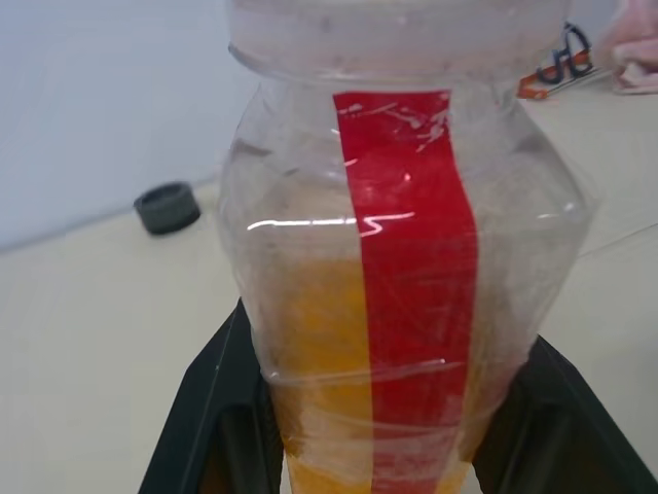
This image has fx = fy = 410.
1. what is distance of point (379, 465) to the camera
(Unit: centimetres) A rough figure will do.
I'd estimate 7 centimetres.
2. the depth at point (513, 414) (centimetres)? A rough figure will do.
It's about 6 centimetres away.
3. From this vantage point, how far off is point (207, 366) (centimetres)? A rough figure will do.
7 centimetres from the camera.
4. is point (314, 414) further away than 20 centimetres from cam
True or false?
false
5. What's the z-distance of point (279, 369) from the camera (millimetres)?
That's 62 millimetres.
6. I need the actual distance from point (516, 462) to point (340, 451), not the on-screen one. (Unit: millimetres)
It comes to 28 millimetres.
